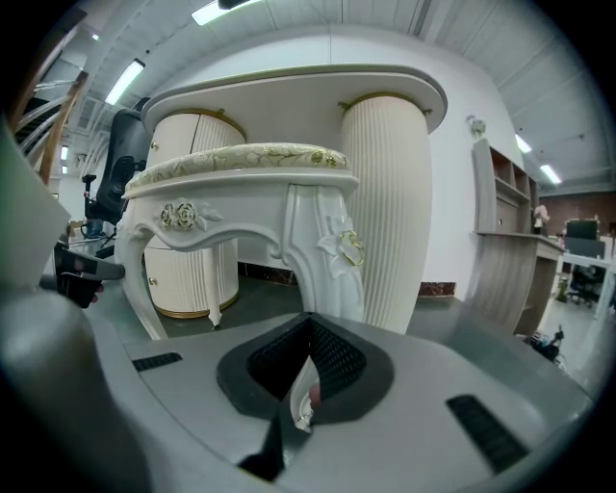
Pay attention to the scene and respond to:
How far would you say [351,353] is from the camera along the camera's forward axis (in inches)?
2.55

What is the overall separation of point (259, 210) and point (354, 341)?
0.395 feet

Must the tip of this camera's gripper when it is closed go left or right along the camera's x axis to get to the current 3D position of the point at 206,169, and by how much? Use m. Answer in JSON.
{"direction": "left", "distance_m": 0.094}

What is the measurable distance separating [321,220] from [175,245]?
0.16 metres

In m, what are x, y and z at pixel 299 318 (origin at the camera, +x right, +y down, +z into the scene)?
(-0.007, 0.055, 0.101)

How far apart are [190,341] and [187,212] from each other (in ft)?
0.41

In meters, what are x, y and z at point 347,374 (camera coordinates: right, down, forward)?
(0.021, 0.072, 0.064)

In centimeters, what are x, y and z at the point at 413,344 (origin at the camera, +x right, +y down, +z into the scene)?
(5.6, 5.4, 5.9)

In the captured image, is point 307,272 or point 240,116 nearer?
point 307,272

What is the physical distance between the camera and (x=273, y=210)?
122 mm

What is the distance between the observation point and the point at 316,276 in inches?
4.65

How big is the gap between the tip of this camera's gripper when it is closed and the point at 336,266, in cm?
4.7

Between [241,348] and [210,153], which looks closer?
[241,348]

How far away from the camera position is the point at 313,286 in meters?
0.12

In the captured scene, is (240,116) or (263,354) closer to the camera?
(263,354)

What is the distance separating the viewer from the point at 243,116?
361 mm

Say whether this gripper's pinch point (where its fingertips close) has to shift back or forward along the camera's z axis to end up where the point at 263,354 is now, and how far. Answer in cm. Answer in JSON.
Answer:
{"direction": "back", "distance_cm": 4.4}

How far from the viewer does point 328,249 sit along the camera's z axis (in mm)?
118

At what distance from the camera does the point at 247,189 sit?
11.9 cm

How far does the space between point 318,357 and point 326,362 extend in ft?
0.04

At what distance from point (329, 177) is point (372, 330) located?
124mm

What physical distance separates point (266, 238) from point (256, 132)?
546 mm

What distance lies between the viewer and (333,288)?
0.12 m

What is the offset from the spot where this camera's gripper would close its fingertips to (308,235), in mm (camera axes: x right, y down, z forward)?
(6, -61, 14)

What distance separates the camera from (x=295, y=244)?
12.1cm

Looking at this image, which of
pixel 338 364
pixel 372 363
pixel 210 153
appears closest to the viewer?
pixel 372 363

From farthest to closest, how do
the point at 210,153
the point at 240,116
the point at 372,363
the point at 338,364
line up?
the point at 240,116 → the point at 210,153 → the point at 338,364 → the point at 372,363
